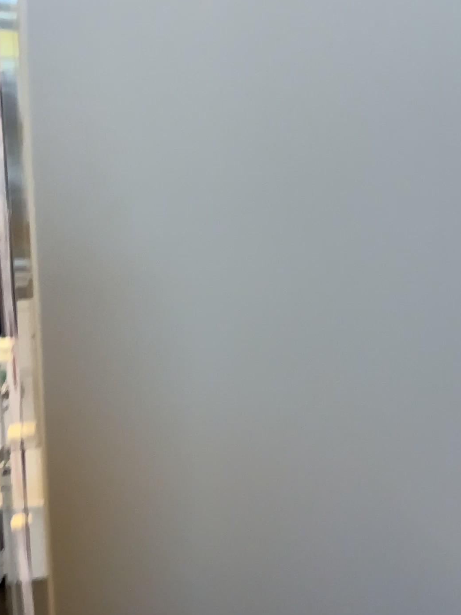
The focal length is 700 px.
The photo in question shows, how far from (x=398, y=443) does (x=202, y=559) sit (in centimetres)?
10

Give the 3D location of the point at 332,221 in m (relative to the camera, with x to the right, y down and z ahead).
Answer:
(0.04, -0.04, 0.29)

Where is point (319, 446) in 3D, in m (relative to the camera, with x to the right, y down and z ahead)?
(0.04, 0.06, 0.31)

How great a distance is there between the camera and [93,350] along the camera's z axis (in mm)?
268

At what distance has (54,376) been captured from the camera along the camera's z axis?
28 centimetres

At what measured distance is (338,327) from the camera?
299 millimetres

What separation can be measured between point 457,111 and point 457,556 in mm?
219

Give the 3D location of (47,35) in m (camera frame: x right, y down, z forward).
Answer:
(-0.06, -0.09, 0.24)

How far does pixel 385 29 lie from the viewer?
270 millimetres

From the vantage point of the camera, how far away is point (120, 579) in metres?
0.29

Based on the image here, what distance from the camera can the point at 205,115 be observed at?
257mm

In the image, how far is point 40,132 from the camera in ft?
0.80

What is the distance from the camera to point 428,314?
12.3 inches

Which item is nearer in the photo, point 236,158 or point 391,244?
point 236,158

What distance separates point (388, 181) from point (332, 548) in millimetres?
169

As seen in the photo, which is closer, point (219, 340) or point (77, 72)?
point (77, 72)

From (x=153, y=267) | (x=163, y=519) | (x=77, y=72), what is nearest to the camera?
(x=77, y=72)

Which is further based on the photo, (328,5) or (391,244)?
(391,244)

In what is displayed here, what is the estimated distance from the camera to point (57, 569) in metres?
0.29

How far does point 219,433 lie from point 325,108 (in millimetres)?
138

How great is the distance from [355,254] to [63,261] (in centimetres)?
12

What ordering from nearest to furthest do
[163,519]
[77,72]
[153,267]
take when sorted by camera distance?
[77,72]
[153,267]
[163,519]

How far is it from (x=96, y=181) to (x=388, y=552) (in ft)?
0.73
